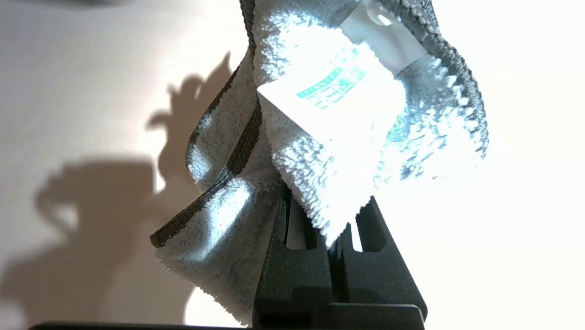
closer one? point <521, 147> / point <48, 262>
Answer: Point <48, 262>.
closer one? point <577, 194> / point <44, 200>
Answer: Point <44, 200>.
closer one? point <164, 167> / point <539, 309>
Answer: Point <164, 167>.
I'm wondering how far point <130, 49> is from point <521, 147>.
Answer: 45.4 centimetres.
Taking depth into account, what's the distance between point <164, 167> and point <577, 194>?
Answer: 52.4 centimetres.
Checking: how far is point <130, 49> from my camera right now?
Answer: 26.7 centimetres.
